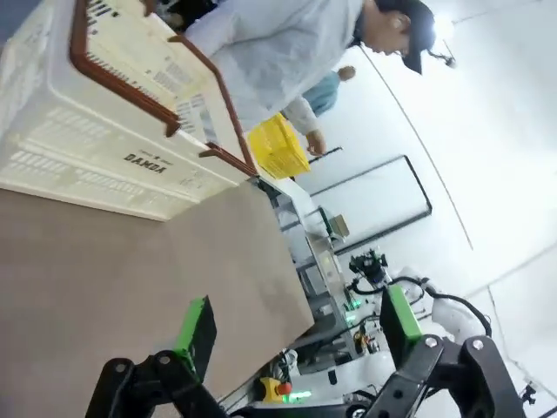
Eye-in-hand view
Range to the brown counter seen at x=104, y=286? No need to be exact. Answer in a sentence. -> Measured from the camera, the brown counter seen at x=104, y=286 is 38 centimeters away.
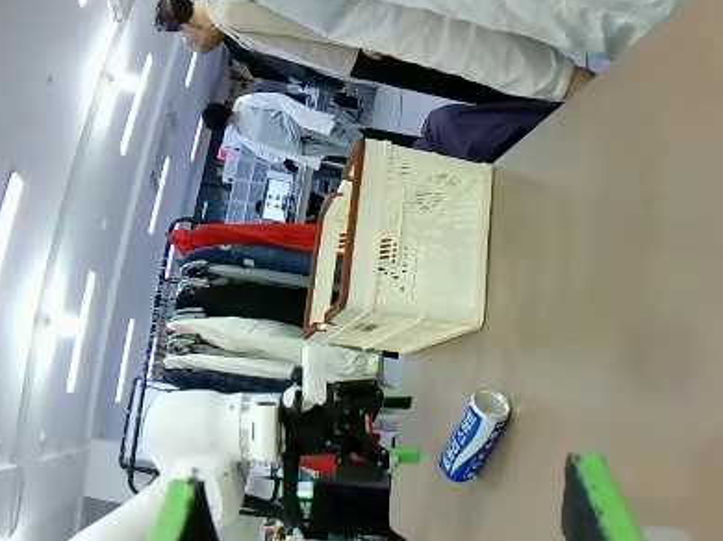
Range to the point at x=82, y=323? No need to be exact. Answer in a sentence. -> Measured from the camera, the point at x=82, y=323 is 527 centimeters away.
